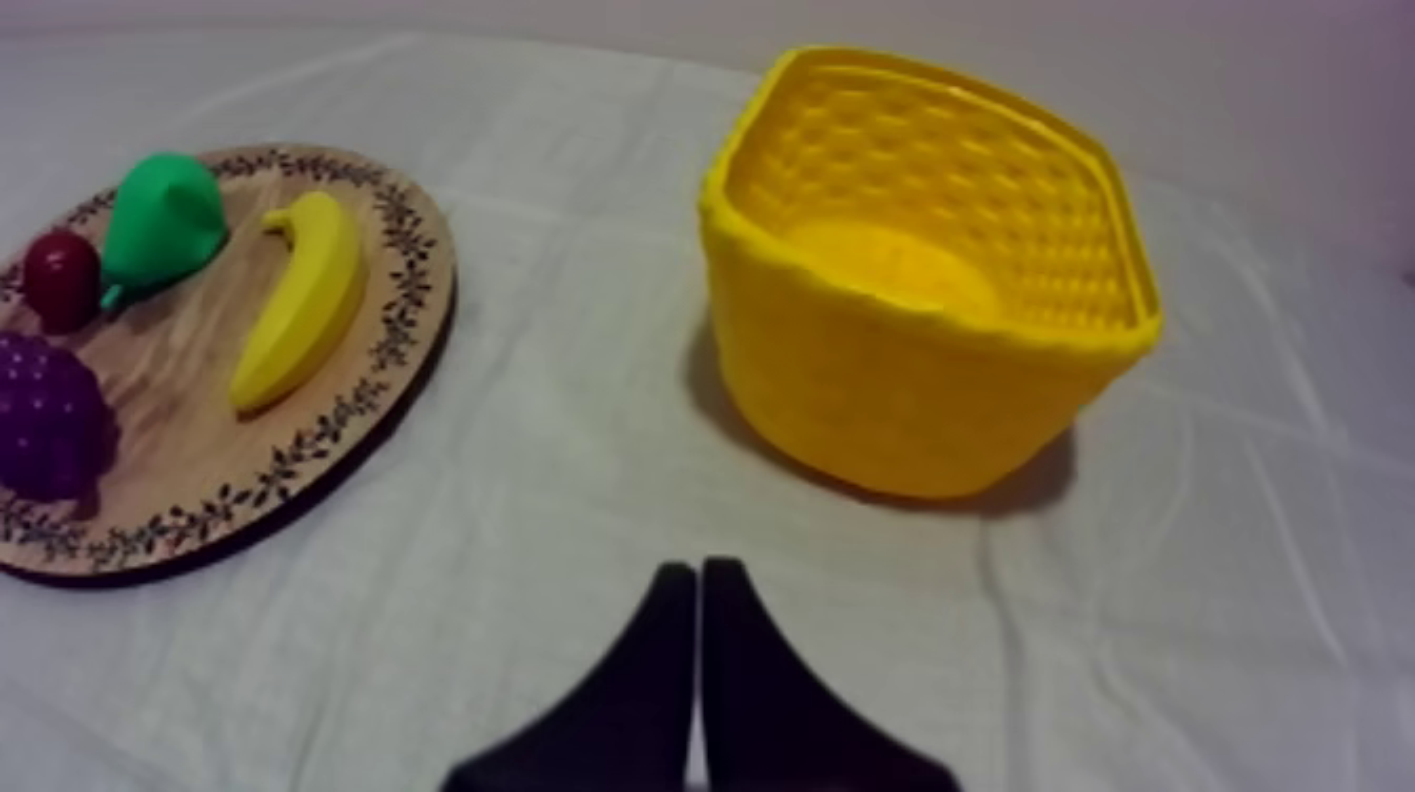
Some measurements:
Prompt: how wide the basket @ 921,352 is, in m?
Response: 0.16 m

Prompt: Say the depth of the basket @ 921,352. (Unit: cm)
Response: 26 cm

